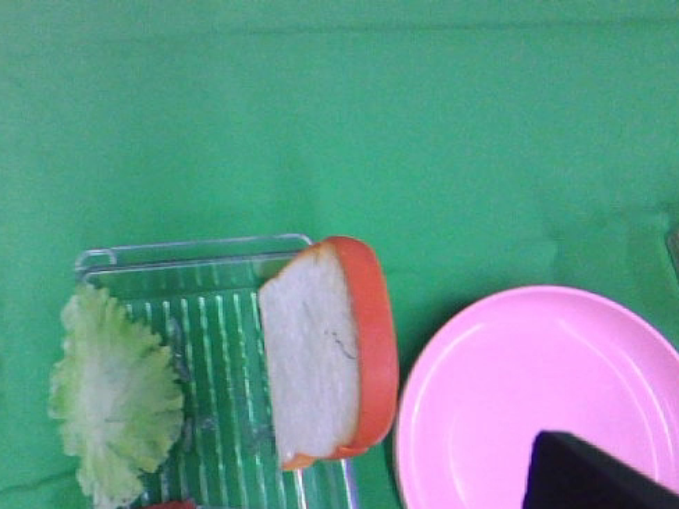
Find the left/right offset of the bread slice relative to the tips of the gripper. Tell me briefly. Answer: Probably 37 mm to the right.
Does reaching the plate located at (536,358) mean moving the hand left or right? Tell me briefly. Answer: The plate located at (536,358)? right.
how much further forward from the fingertips to the plate located at (536,358)
Tell me briefly. Answer: Approximately 293 mm.
how much further does the gripper need to advance to be level with the bread slice
Tell me briefly. Answer: Estimated 188 mm.
